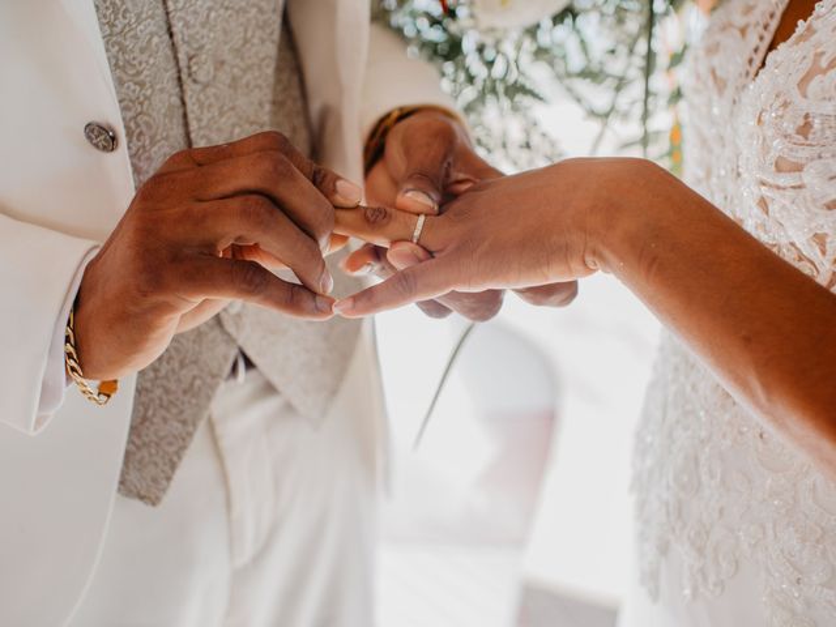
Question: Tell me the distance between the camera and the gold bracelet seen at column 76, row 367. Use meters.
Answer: 0.607

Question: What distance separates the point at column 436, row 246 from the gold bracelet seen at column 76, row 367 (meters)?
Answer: 0.197

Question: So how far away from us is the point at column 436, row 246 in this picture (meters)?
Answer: 0.653

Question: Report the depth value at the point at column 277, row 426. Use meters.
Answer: 0.768

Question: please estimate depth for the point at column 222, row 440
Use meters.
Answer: 0.728

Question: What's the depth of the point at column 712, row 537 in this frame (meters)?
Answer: 0.675

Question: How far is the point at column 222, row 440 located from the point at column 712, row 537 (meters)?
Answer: 0.290

